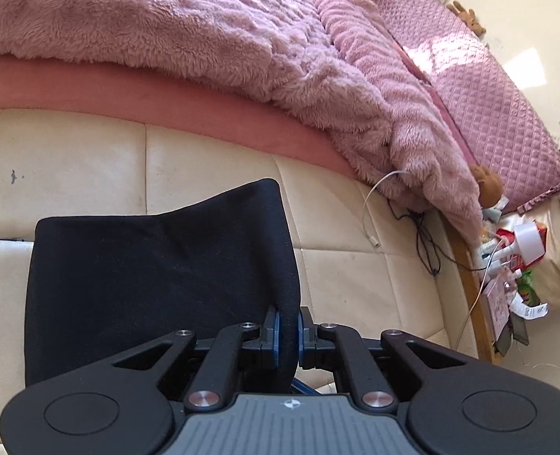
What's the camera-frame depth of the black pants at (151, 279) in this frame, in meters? It's roughly 0.21 m from the lens.
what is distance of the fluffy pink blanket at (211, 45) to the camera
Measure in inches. The camera is 13 in from the fluffy pink blanket at (211, 45).
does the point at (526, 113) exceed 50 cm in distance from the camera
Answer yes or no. yes
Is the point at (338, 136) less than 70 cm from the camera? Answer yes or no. yes
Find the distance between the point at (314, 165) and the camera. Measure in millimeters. Around 478 mm.
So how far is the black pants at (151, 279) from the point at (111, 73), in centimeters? approx 27 cm
